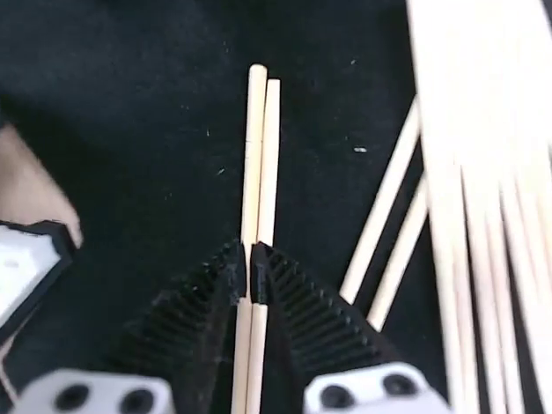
From the lens, the surface at [116, 317] is about 0.15 metres away.
The vector from the surface at [460, 199] to the surface at [71, 262] has a length of 0.14 metres.
Seen from the camera, the surface at [71, 262] lies at a depth of 0.15 metres.
